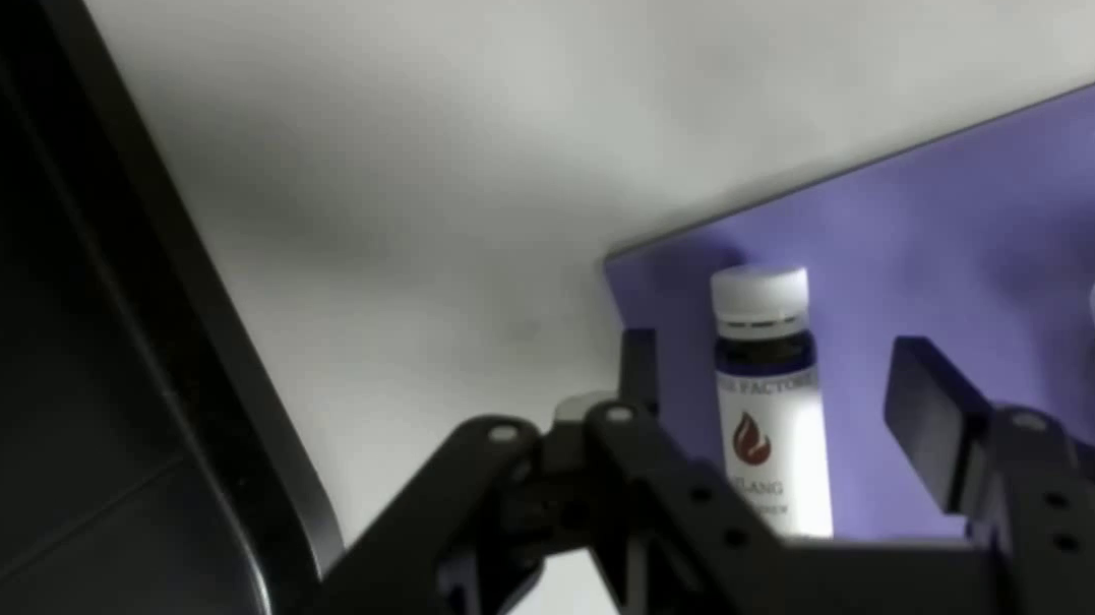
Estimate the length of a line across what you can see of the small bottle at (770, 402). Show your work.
Actual size ~ 2.2 cm
Edges: (718, 408), (821, 398)
Size in the image = sqrt((821 - 718)**2 + (408 - 398)**2) = 103 px
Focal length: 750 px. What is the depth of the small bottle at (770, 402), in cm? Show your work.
Depth = focal length * actual size / size in the image = 750 * 2.2 / 103 = 16.0 cm
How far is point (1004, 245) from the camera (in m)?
0.178
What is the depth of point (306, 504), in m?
0.178
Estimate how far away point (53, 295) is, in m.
0.152
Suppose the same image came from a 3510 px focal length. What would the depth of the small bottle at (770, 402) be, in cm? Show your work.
Depth = focal length * actual size / size in the image = 3510 * 2.2 / 103 = 75.0 cm
